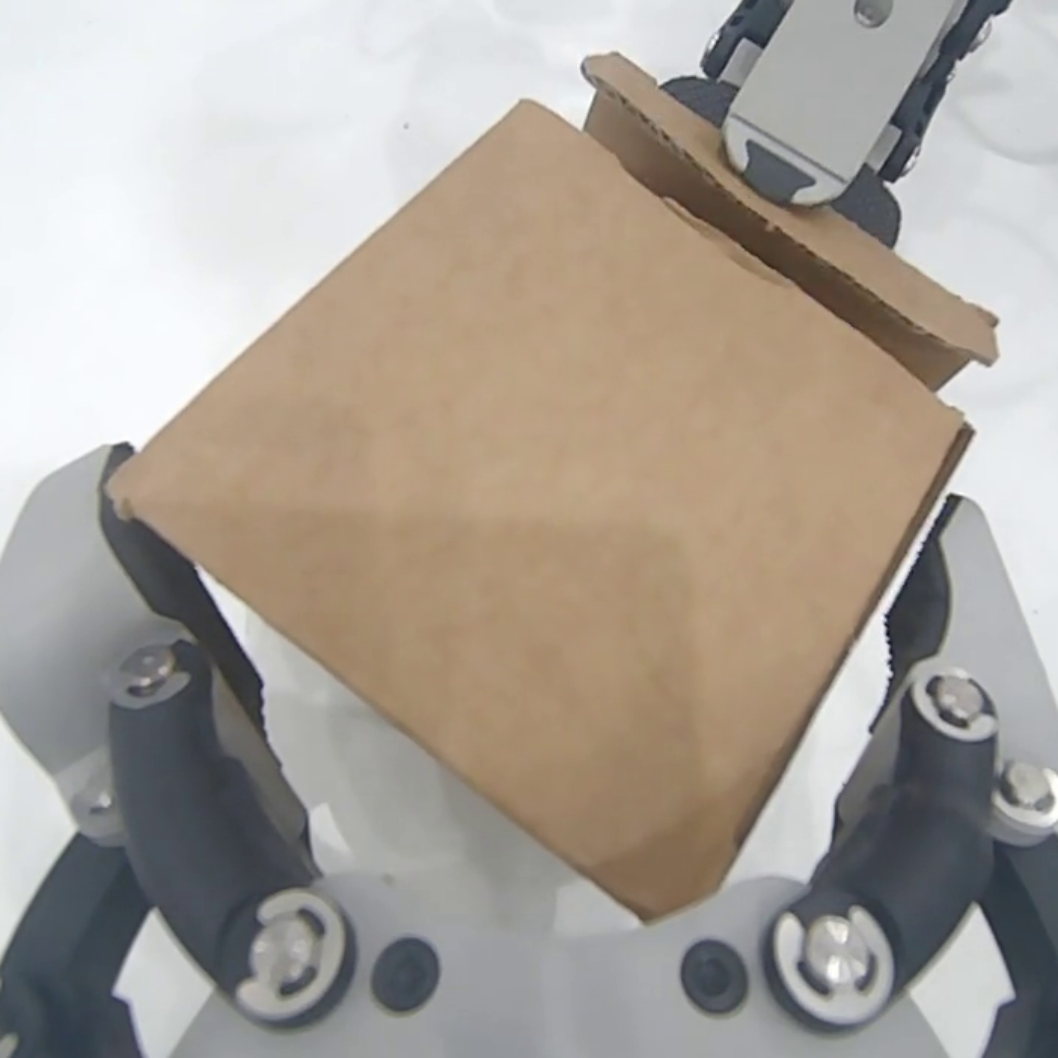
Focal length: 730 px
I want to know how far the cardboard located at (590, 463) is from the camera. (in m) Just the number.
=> 0.096
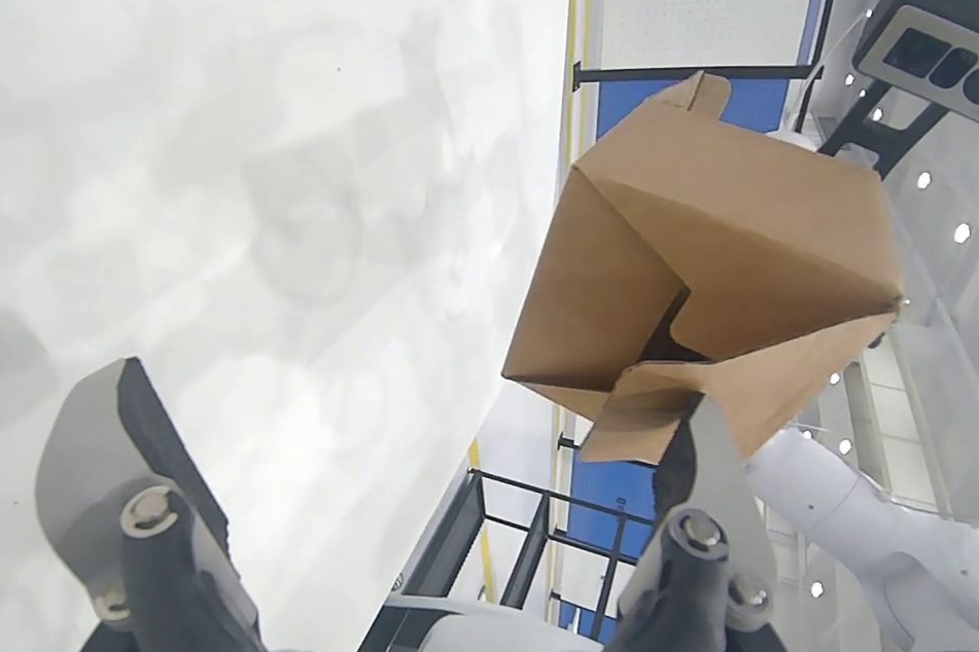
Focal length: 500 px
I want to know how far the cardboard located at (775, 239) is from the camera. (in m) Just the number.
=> 0.111
